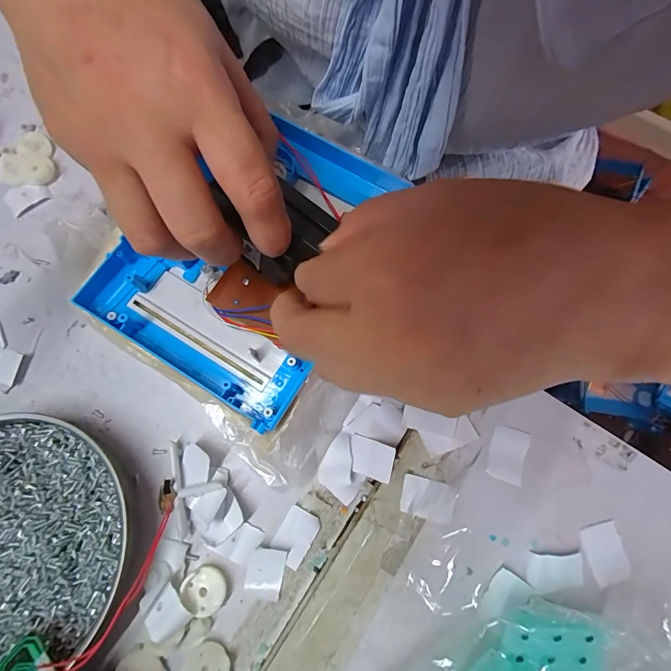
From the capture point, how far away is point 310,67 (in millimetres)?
249

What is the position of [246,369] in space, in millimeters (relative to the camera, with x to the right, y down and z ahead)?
(-50, 19, 208)

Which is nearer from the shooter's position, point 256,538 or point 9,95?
point 256,538

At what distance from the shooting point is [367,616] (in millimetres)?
192

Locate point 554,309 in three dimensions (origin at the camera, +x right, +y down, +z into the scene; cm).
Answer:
(6.4, -0.8, 10.9)

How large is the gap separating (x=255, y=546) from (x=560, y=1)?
11.32 inches

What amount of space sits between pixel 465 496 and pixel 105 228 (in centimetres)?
28.3

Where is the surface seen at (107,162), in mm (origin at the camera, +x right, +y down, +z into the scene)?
(-86, -65, 140)

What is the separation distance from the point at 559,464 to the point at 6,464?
0.31m

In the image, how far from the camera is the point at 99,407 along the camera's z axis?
232 mm

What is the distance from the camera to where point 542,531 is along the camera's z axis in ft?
0.67

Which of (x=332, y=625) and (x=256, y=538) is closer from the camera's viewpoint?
(x=332, y=625)

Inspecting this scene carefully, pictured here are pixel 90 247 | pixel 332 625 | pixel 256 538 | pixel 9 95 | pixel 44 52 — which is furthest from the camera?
pixel 9 95

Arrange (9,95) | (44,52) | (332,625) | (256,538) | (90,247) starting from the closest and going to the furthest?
1. (44,52)
2. (332,625)
3. (256,538)
4. (90,247)
5. (9,95)

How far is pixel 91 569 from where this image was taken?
198 millimetres

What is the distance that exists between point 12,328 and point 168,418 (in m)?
0.12

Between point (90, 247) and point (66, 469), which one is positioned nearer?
point (66, 469)

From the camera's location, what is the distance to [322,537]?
213mm

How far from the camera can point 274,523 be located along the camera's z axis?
214mm

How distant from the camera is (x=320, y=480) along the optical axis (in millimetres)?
220

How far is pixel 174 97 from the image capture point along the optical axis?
128mm

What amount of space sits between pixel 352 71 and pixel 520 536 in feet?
0.88

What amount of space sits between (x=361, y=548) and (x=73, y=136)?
0.23m
